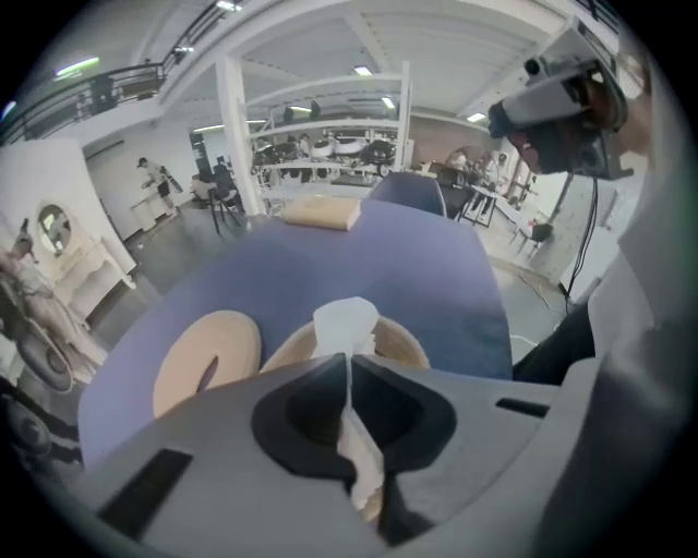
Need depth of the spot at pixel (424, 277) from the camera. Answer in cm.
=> That's 33.0 centimeters.
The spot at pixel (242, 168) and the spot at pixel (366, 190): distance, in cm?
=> That's roughly 177.8 centimeters.
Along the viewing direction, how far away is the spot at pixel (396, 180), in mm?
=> 844 millimeters.
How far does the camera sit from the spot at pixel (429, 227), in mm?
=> 497 millimeters or so.
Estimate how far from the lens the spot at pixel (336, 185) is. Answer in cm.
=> 235.3 centimeters, roughly.
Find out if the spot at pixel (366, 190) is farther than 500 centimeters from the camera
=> No
